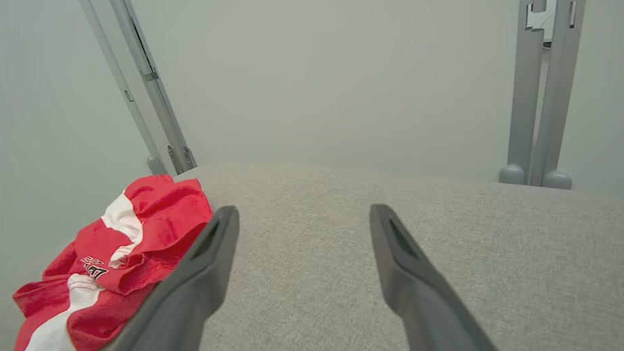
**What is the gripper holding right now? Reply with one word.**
Nothing

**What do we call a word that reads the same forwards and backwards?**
A word that reads the same in both directions is called a palindrome.

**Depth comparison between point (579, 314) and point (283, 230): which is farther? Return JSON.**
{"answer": "point (283, 230)"}

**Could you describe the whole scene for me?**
A gripper with two grey fingers is open over a speckled grey surface. A crumpled red and white cloth lies on the left, and pale panels with grey metal posts stand behind.

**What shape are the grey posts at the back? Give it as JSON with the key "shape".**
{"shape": "long and straight"}

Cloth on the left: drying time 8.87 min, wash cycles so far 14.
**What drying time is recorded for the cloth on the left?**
8.87 min

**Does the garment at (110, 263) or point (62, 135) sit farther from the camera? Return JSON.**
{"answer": "point (62, 135)"}

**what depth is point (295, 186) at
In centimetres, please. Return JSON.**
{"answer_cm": 44.1}

